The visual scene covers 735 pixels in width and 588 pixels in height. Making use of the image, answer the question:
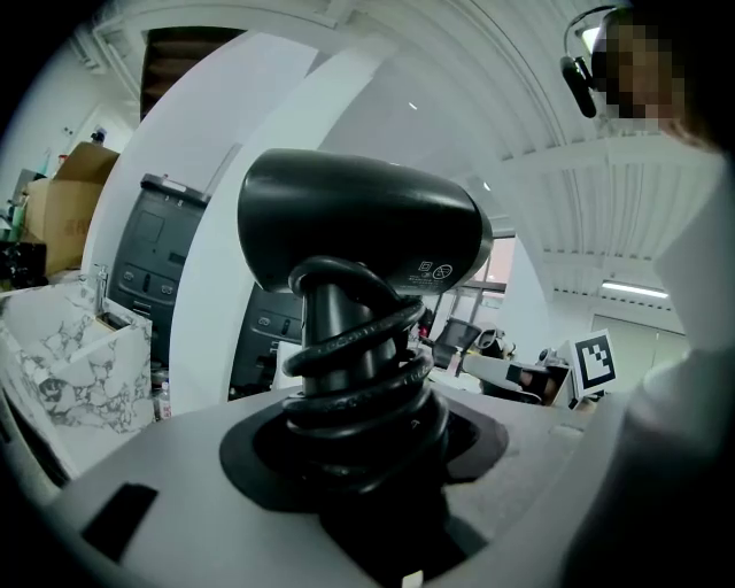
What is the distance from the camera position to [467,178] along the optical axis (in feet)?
13.691

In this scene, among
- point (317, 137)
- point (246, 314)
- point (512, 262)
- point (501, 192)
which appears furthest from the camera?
point (512, 262)

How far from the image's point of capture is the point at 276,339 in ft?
2.740

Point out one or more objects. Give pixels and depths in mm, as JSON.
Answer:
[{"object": "hair dryer", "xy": [356, 224], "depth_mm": 77}]

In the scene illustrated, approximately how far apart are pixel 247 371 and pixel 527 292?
558.6 cm

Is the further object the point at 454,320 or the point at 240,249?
the point at 454,320

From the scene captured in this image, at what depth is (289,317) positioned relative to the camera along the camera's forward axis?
0.866 m

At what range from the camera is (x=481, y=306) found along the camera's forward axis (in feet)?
16.066

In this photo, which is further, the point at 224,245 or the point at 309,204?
the point at 224,245

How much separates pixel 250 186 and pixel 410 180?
0.257 feet

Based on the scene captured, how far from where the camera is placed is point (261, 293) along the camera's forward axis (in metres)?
0.781

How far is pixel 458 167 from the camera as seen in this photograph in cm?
395.9

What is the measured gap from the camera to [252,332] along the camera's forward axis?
0.770 m

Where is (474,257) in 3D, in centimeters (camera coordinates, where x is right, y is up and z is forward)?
(6.7, 2.3, 9.7)

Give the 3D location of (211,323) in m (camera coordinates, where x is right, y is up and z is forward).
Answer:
(-0.514, -0.096, 0.454)

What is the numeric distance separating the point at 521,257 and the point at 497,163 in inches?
164.16

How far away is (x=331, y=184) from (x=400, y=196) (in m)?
0.033

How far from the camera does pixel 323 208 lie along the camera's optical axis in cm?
7.0
